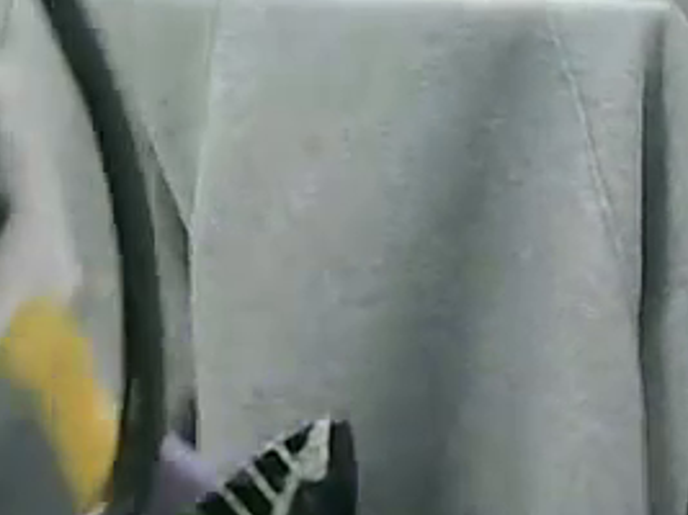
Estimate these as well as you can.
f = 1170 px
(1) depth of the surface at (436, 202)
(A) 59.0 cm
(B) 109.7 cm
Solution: A
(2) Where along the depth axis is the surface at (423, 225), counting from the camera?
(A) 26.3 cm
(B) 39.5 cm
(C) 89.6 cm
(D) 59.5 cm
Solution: D
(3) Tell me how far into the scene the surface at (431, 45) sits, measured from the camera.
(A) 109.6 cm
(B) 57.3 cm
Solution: B
